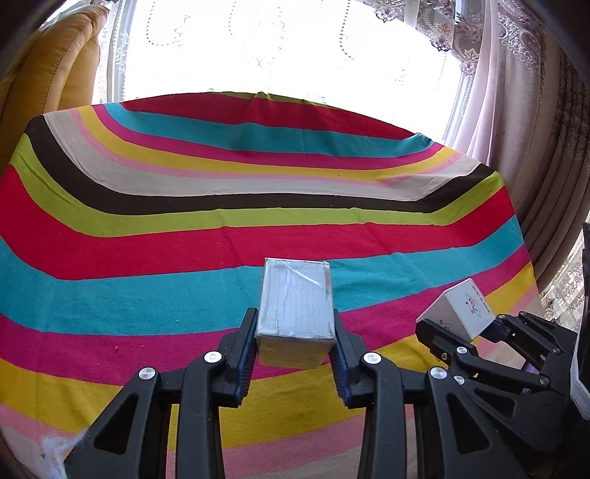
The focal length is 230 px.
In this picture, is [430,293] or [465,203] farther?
[465,203]

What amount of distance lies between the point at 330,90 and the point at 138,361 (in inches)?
24.13

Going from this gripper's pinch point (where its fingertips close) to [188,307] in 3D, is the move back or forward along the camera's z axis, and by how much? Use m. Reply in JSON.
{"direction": "forward", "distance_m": 0.036}

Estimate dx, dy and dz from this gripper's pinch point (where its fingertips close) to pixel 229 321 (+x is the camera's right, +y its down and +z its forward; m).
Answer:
(-0.047, 0.016, 0.034)

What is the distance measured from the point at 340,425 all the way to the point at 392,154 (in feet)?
1.973

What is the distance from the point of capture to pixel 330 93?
45.2cm

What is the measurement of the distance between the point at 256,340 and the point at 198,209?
0.230 m

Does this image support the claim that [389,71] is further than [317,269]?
Yes

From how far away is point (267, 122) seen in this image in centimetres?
42.4

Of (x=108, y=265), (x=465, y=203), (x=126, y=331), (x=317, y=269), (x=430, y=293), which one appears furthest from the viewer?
(x=465, y=203)

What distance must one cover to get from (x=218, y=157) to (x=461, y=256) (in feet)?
1.536

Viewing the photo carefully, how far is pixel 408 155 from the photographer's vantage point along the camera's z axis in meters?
0.513

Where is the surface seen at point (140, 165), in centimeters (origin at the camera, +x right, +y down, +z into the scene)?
(-24.5, -14.6, 29.1)

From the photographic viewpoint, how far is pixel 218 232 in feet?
0.795

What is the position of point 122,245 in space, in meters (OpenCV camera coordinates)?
(-0.183, -0.010, 0.199)

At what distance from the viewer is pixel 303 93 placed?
443mm

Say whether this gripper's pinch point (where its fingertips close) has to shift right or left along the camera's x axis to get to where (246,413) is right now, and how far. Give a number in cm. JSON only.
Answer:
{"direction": "left", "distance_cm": 2.8}

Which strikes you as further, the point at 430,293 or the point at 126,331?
the point at 430,293

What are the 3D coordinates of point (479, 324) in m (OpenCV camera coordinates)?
(0.124, 0.046, 0.107)

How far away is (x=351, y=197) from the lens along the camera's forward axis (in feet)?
1.224

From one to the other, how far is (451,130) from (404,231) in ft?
1.885

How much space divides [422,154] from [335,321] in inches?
23.67

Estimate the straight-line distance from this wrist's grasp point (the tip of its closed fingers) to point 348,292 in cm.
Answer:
9.2

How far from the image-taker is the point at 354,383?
69 mm

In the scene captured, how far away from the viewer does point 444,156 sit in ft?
1.473

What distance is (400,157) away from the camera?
0.516 meters

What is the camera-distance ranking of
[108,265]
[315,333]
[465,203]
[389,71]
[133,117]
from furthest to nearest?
1. [389,71]
2. [465,203]
3. [133,117]
4. [108,265]
5. [315,333]
